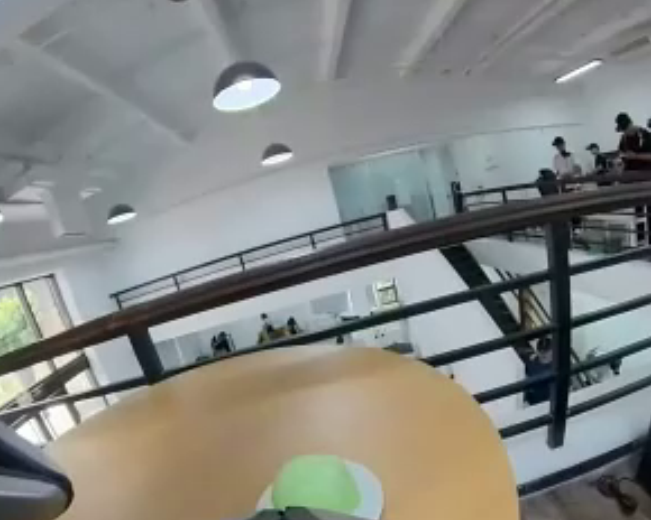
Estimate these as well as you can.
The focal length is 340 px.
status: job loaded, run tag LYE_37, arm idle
Estimate depth: the spot at (x=54, y=285). Round it. Tell me briefly.
The depth is 537cm.
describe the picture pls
A wrist or gripper camera looks over a wooden table with a rounded green item on a white base, beside a dark railing on an upper level, with people in the background and dome lamps hanging from a white ceiling.
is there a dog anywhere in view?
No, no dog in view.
What's the distance to the point located at (x=308, y=483) from the camera position? Round it. Tell me briefly.
31cm.
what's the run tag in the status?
The run tag is LYE_37.
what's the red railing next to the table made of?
The railing by the table isn't red, it's dark brown and black.
